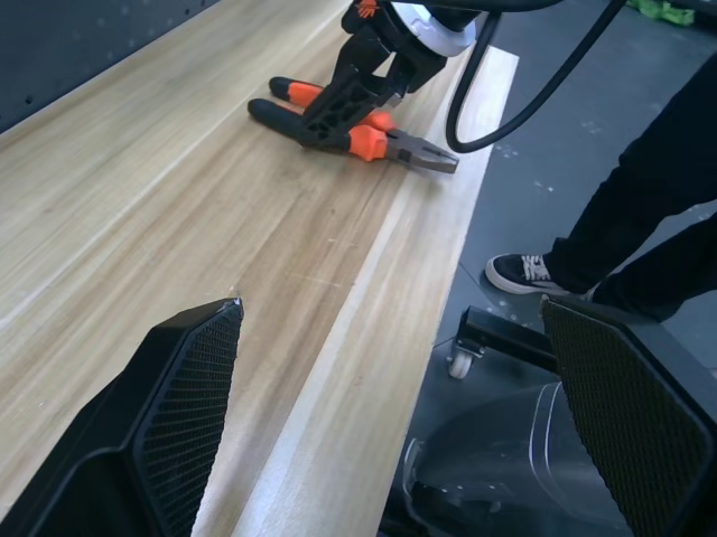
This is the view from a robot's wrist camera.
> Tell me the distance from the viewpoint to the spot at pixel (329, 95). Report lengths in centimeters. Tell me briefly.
Measured from the camera, the spot at pixel (329, 95) is 26.8 centimeters away.
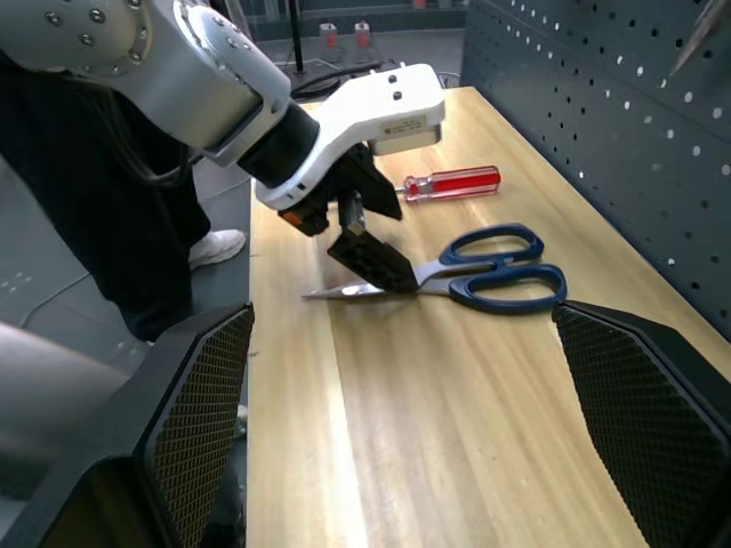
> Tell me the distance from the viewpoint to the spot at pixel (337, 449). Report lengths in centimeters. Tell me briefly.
Measured from the camera, the spot at pixel (337, 449) is 23.9 centimeters away.
